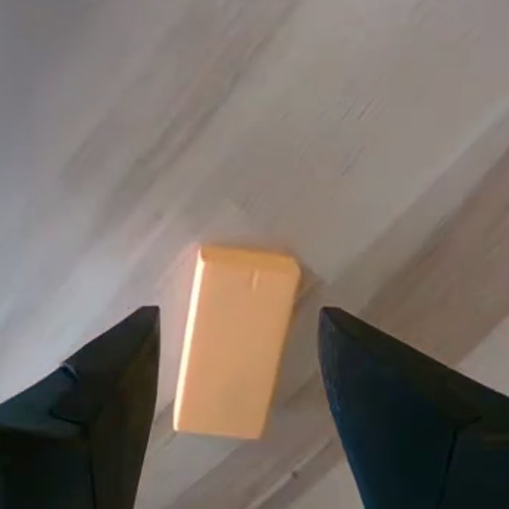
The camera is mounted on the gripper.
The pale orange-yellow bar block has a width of 29mm.
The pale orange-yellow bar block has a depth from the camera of 138mm.
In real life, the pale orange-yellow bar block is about 60mm long.
